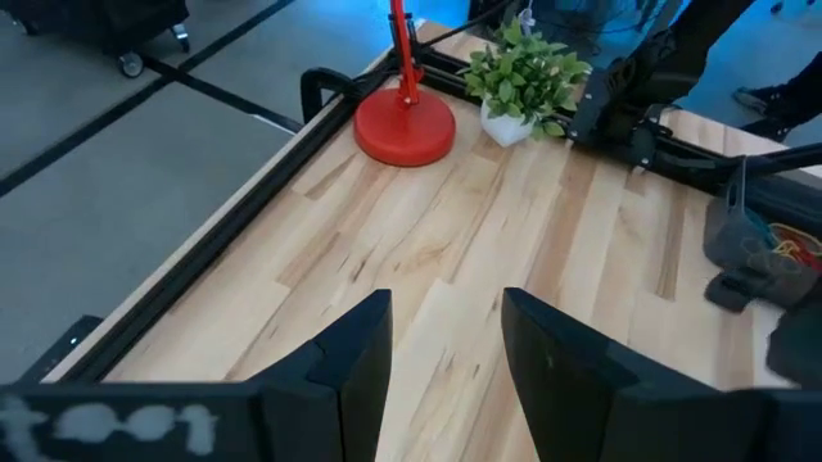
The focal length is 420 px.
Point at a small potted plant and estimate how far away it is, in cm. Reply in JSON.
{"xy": [523, 77], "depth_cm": 52.0}
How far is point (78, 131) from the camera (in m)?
1.708
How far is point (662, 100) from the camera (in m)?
0.545
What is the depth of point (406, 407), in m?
0.396
